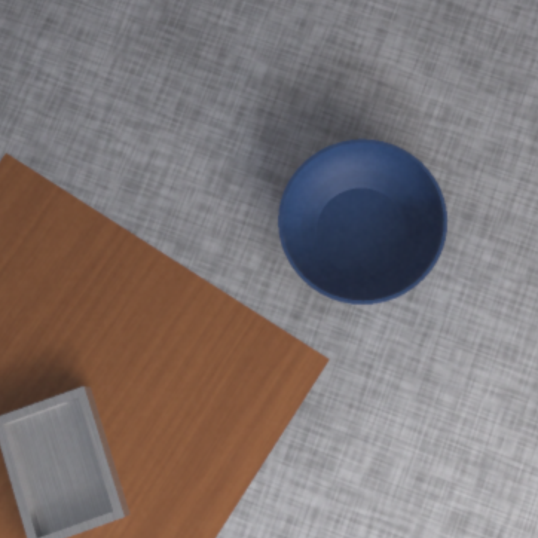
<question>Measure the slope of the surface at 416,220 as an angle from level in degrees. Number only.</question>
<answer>37</answer>
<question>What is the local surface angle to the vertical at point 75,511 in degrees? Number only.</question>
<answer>90</answer>
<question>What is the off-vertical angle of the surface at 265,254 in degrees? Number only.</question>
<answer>90</answer>
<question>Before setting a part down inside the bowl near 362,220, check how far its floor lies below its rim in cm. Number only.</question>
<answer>2.8</answer>
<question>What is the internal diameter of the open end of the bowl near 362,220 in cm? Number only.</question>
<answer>9.5</answer>
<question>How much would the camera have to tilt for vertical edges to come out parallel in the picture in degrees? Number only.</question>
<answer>79</answer>
